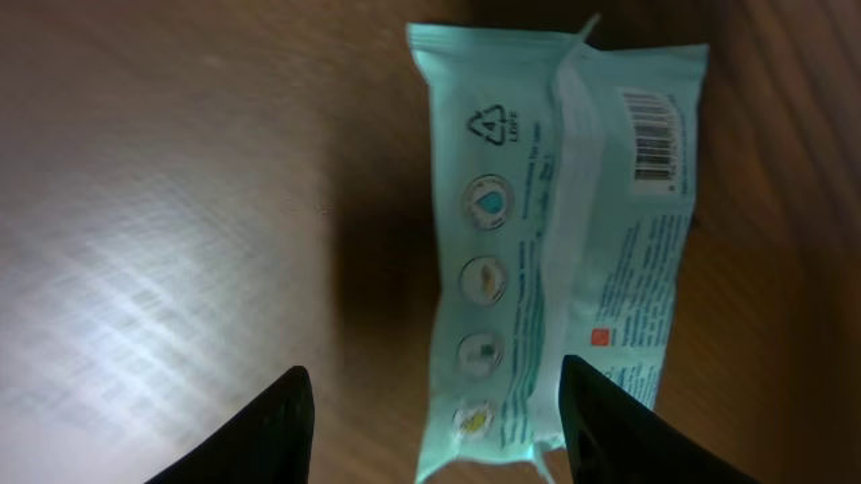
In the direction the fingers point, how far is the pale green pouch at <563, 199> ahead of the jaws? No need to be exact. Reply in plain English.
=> Depth-wise, along the approach, the pale green pouch at <563, 199> lies in front of the fingers by 0.03 m.
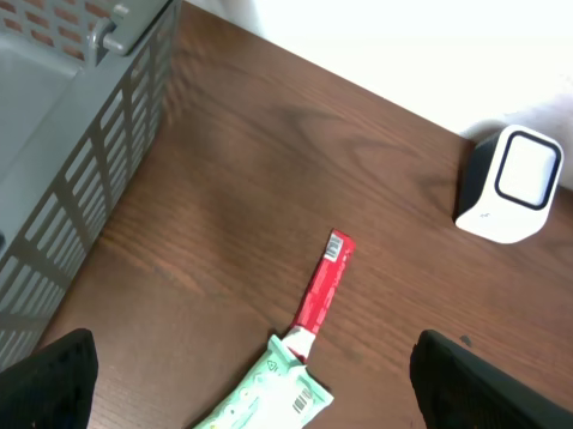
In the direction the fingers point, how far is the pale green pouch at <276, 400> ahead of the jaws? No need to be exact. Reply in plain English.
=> Depth-wise, along the approach, the pale green pouch at <276, 400> lies in front of the fingers by 0.18 m.
